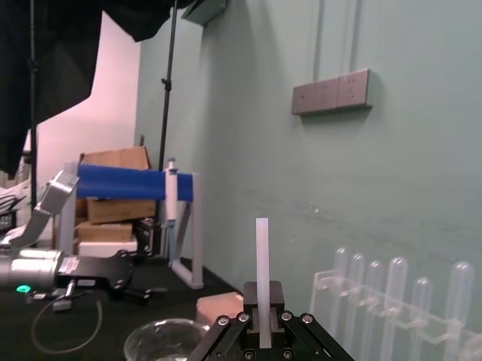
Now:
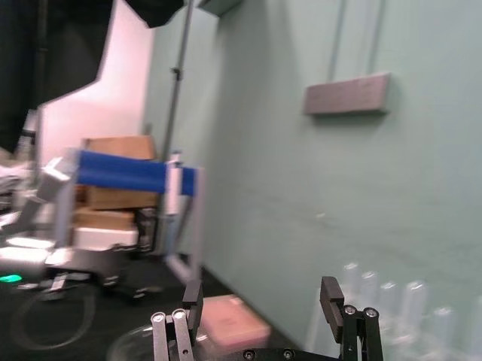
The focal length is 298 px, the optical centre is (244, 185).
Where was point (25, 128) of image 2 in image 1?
[24, 148]
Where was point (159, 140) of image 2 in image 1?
[153, 150]
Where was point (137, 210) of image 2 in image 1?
[135, 222]
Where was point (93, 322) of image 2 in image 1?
[103, 327]
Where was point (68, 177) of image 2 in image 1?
[71, 188]
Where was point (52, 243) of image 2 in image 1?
[59, 252]
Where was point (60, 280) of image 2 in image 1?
[70, 288]
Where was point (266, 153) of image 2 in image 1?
[259, 155]
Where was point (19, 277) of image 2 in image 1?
[29, 288]
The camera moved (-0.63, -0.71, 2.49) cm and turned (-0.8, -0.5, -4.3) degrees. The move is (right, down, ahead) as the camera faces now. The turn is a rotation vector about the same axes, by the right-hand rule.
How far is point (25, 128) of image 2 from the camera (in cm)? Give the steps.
Match in image 1: (24, 148)
Lens distortion: small
Without the rotation = (24, 148) rotated by (0.8, 0.5, 4.3) degrees = (31, 128)
Shift in x = 31 − 25 = 6 px, too small to triangulate
Estimated depth ≈ 110.7 cm
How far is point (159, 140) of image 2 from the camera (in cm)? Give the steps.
Match in image 1: (153, 150)
Lens distortion: small
Without the rotation = (153, 150) rotated by (0.8, 0.5, 4.3) degrees = (159, 139)
Shift in y = 139 − 140 = -1 px, too small to triangulate
Estimated depth ≈ 210.5 cm
